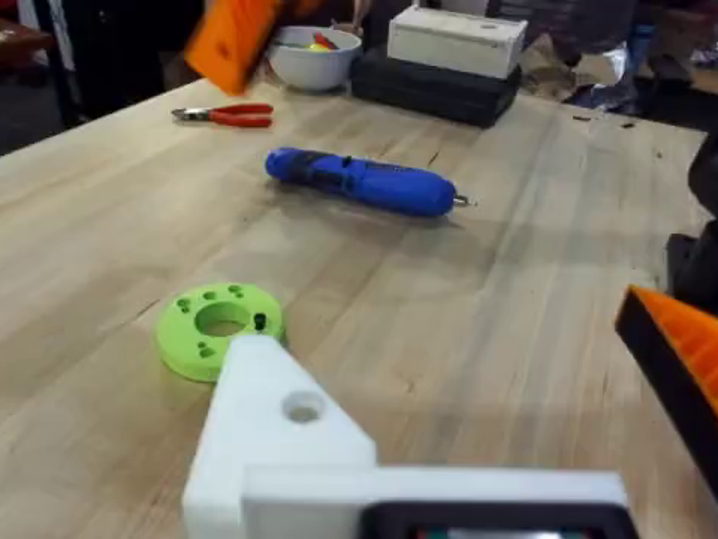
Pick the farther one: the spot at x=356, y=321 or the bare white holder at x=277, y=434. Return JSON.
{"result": "spot at x=356, y=321"}
